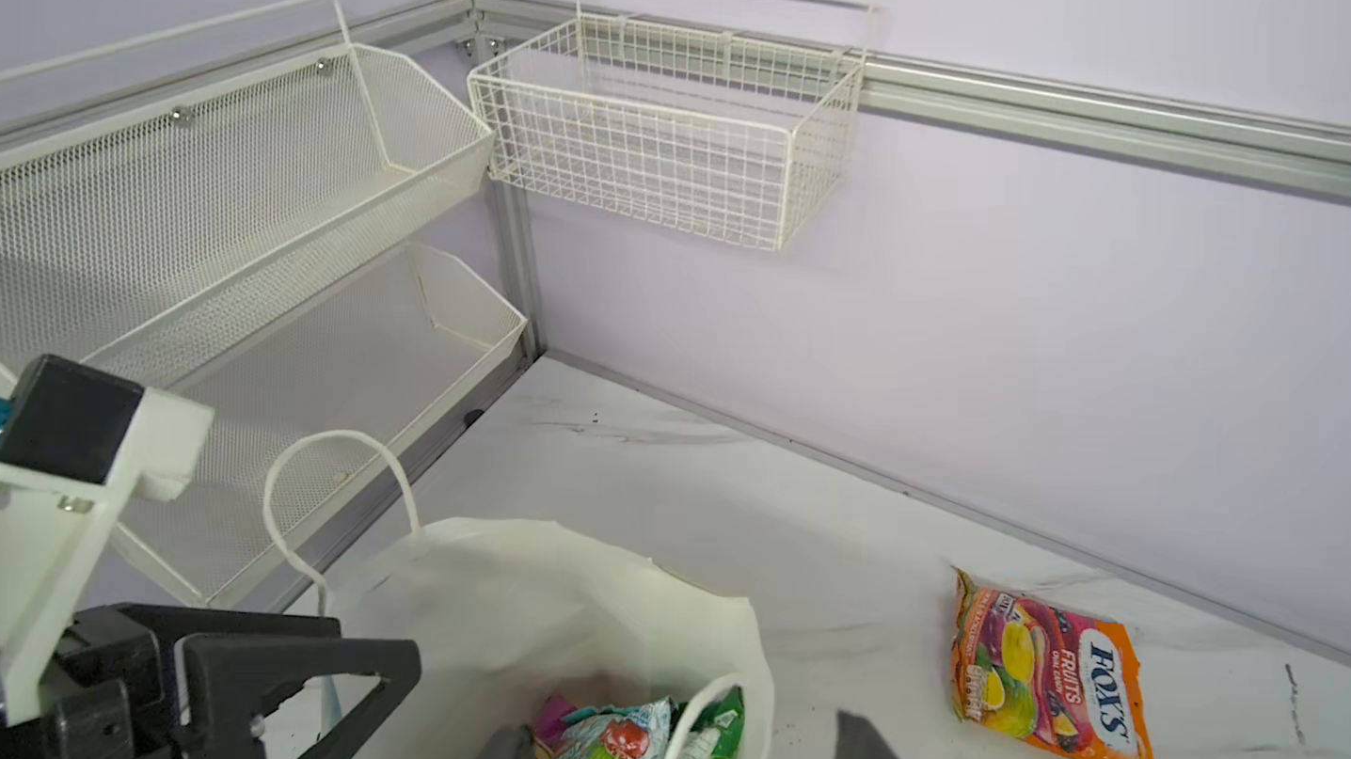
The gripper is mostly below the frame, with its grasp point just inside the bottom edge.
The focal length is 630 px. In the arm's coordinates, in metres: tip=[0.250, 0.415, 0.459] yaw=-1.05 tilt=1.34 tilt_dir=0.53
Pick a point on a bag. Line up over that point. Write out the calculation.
Bag: at (532, 613)
Going straight down, the gripper lands: below the image
Gap right in the image ~ -0.098 m
Gap up in the image ~ 0.190 m
Image right, in the arm's axes = (cos(yaw), sin(yaw)) = (cos(-1.05), sin(-1.05)) = (0.498, -0.867)
Image up, in the arm's axes = (-sin(yaw), cos(yaw)) = (0.867, 0.498)
Move = gap right * image right + gap up * image up = -0.098 * (0.498, -0.867) + 0.190 * (0.867, 0.498) = (0.116, 0.180) m
Goal = tip + move = (0.250, 0.415) + (0.116, 0.180) = (0.366, 0.595) m
Length of the move = sqrt(0.116**2 + 0.180**2) = 0.214 m
Lined up already (within 0.02 m)? 0.214 >= 0.02, so no
